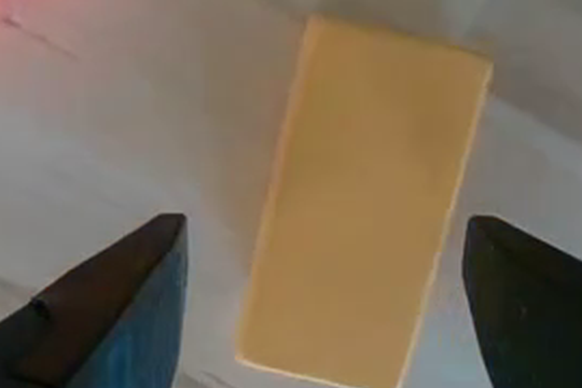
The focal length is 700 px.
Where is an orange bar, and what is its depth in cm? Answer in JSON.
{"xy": [361, 203], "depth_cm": 11.6}
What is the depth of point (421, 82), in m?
0.113
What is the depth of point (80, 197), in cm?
14.8
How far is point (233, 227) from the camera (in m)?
0.147
